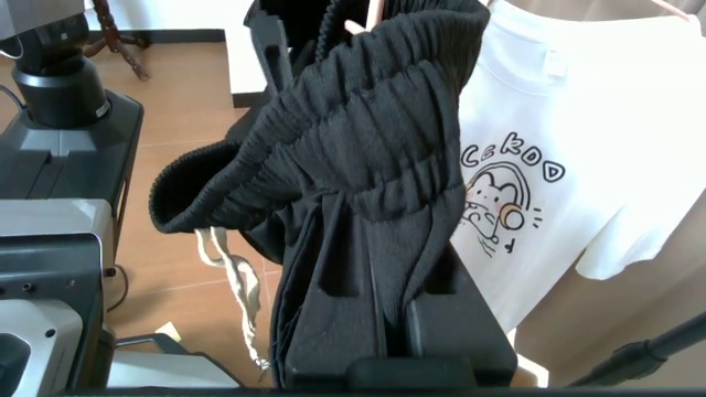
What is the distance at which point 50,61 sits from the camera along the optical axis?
40.5 cm

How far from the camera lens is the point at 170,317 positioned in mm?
1188

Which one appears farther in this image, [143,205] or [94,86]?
[143,205]

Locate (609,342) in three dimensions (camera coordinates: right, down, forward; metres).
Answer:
(0.611, 0.336, 0.822)

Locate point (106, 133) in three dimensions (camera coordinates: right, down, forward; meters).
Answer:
(-0.333, -0.090, 0.474)

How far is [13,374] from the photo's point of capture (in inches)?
11.94

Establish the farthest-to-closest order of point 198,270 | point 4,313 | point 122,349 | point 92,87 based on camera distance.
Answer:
point 198,270
point 122,349
point 92,87
point 4,313

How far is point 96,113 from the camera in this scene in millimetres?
467

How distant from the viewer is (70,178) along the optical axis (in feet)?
1.40

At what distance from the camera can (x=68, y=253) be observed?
1.248ft

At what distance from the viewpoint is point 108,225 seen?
411mm

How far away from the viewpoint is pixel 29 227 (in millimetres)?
372

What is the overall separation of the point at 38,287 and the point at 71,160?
166 millimetres

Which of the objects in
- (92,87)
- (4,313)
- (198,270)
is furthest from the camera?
(198,270)

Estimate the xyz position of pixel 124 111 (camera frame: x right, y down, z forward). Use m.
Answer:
(-0.331, -0.129, 0.509)

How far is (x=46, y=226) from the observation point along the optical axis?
377mm

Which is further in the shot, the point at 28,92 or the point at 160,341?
the point at 160,341

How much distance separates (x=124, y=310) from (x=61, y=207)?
967 millimetres

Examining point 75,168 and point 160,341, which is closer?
point 75,168

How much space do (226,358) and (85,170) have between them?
2.895ft

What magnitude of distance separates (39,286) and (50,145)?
0.19 metres

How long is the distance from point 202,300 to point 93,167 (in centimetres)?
91.3

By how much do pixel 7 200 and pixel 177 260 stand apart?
39.85 inches
